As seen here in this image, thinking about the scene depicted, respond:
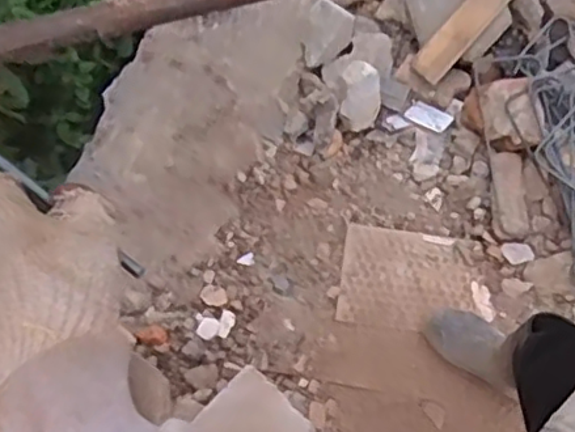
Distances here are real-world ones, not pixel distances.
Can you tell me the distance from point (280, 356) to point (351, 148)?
1.475 ft

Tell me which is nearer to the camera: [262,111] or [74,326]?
[74,326]

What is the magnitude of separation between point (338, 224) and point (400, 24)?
46.5 cm

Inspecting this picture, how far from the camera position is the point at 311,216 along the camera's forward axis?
150.5 centimetres

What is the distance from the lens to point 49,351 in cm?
34.3

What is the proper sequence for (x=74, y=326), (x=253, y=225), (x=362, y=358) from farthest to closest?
(x=253, y=225)
(x=362, y=358)
(x=74, y=326)

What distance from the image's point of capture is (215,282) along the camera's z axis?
4.767 feet

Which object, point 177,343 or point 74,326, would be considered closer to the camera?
point 74,326

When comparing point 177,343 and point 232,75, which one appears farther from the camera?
point 232,75

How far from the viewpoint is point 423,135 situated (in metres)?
1.525

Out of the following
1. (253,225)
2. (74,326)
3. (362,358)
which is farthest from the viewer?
(253,225)

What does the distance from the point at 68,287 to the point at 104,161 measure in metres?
1.285

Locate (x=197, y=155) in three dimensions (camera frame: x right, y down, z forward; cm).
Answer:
(-17.9, -12.3, 157.5)

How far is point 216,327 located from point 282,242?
0.209 m

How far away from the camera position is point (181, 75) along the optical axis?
1583mm

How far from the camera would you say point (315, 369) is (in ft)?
4.445

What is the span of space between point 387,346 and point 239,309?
28.1 centimetres

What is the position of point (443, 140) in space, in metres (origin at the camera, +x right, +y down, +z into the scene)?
(0.317, -0.153, 1.514)

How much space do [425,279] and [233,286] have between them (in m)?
0.360

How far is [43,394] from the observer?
336mm

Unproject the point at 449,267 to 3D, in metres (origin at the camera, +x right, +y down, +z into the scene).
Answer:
(0.311, 0.099, 1.425)

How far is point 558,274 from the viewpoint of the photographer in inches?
53.85

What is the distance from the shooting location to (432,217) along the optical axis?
147.0cm
